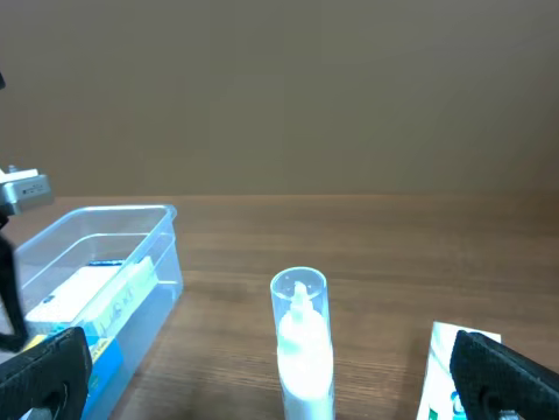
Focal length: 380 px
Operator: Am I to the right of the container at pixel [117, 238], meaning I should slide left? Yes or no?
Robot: Yes
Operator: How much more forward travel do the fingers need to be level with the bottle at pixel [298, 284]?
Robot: 89 mm
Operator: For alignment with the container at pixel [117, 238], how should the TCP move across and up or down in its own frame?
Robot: 185 mm to the left / 134 mm down
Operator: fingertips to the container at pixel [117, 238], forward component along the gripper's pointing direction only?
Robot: 297 mm
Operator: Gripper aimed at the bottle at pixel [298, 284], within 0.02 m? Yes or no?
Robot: No
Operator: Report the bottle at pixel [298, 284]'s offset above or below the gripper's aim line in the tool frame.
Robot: 45 mm down
